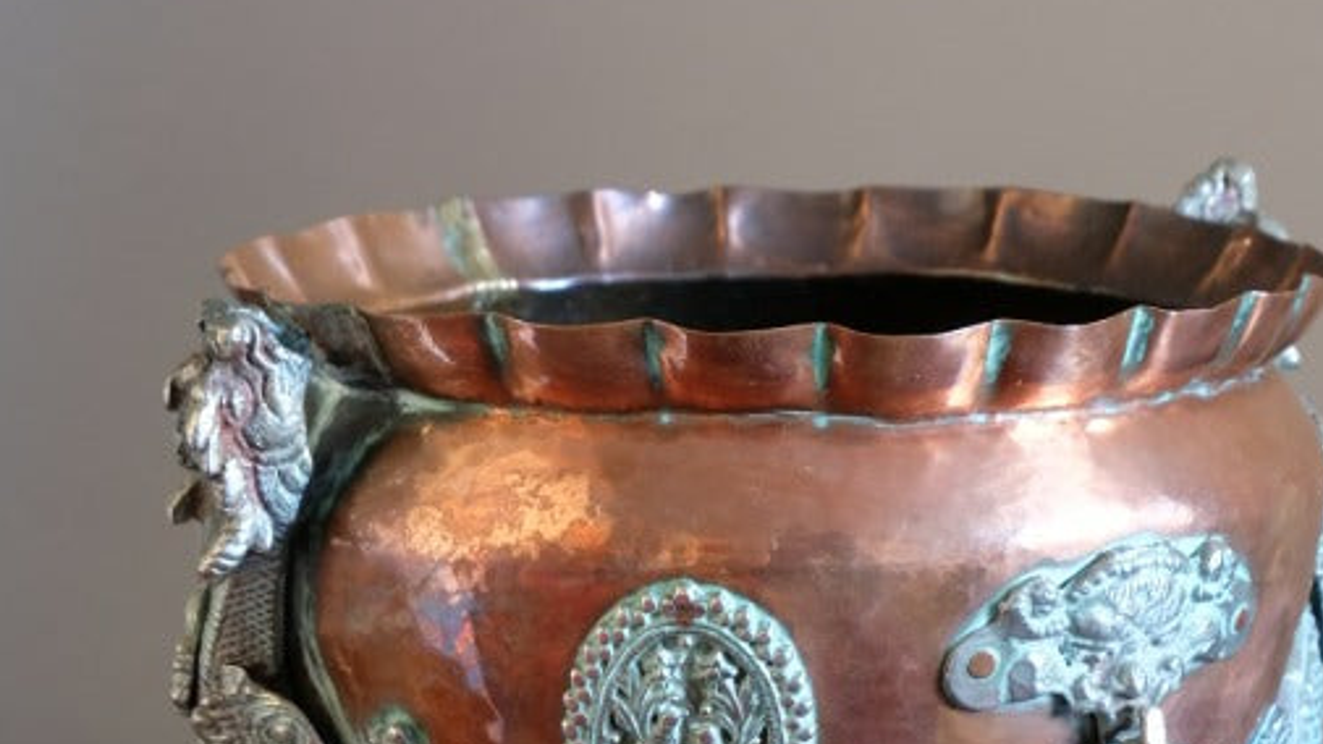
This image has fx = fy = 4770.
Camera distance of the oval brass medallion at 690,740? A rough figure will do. 1050 mm
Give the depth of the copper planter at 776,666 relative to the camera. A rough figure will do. 1046 mm
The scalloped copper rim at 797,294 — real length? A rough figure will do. 274 mm
